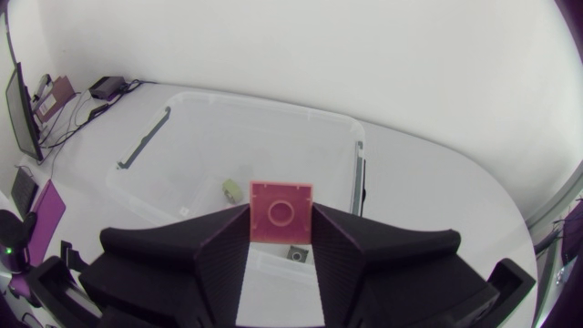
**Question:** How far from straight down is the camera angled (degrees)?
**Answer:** roughly 38 deg

